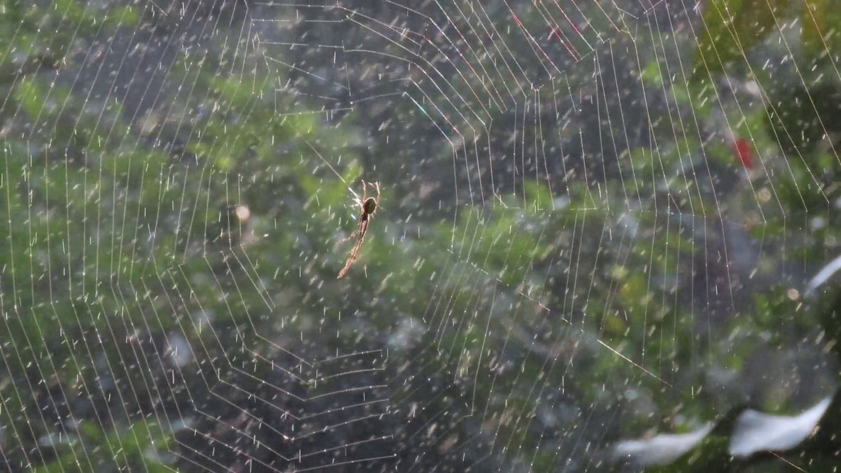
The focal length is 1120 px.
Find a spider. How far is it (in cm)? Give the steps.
Pixel: (361, 225)
Opposite edges: (341, 277), (375, 182)
Size in pixels = √((375 - 341)² + (277 - 182)²) = 101 px
Actual size ≈ 4.1 cm
Depth = focal length · actual size / size in pixels = 1120 · 4.1 / 101 = 45.5 cm
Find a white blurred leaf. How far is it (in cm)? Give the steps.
Pixel: (659, 448)
Opposite edges: (613, 458), (711, 429)
Size in pixels = √((711 - 613)² + (458 - 429)²) = 102 px
Actual size ≈ 4.2 cm
Depth = focal length · actual size / size in pixels = 1120 · 4.2 / 102 = 46.1 cm
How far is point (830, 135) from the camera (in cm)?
44.4
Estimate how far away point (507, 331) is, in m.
0.453
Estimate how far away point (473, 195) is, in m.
0.447
